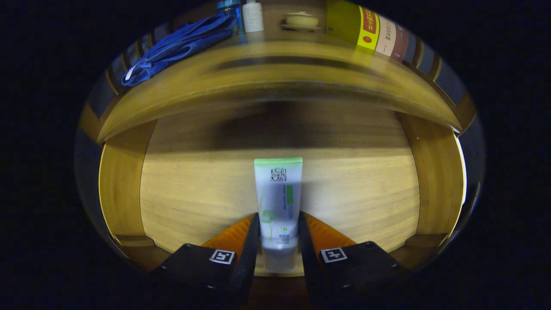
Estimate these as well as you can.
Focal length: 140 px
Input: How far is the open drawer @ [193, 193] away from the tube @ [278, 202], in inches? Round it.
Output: about 5 in
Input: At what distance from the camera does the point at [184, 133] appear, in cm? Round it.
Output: about 20 cm
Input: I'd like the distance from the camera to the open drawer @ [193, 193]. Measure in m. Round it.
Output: about 0.17 m
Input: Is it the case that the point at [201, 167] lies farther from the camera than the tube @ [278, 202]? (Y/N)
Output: Y
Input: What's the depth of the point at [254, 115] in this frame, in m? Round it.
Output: about 0.21 m
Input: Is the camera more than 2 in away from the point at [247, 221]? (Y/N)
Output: Y
